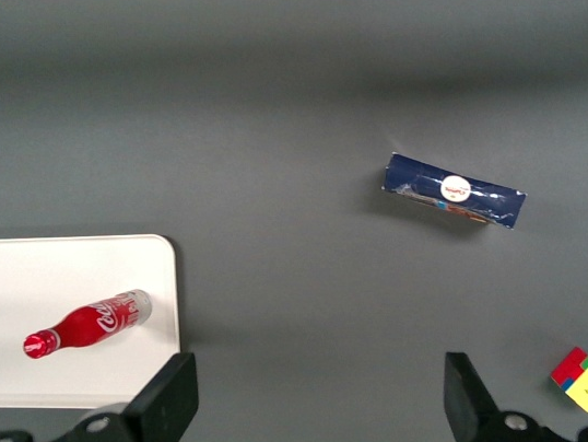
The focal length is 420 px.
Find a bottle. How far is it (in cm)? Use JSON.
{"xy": [91, 324], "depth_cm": 52.6}
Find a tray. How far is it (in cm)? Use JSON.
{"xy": [43, 278], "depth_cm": 66.1}
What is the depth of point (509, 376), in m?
0.591
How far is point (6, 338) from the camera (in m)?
0.670
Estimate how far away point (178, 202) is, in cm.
63.5
